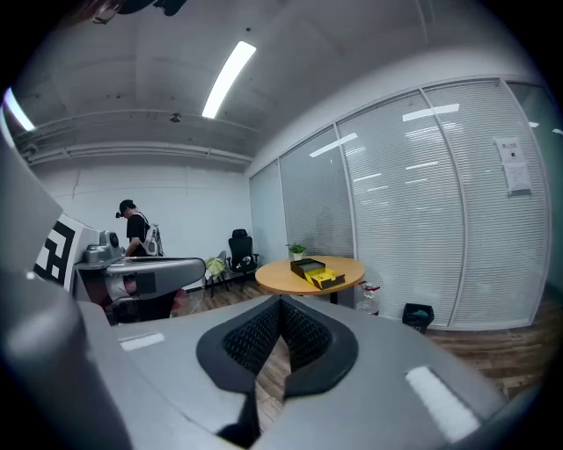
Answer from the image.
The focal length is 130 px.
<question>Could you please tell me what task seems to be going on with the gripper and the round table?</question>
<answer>Possibly approaching items on the table</answer>
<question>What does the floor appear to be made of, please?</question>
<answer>Wood or wood-look planks</answer>
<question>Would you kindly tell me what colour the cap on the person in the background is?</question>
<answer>The person's cap is black.</answer>
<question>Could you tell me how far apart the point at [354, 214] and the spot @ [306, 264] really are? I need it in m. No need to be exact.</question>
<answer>0.8</answer>
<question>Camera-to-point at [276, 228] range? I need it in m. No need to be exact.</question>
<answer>2.4</answer>
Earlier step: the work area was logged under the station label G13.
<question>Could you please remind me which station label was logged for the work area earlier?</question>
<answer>G13</answer>
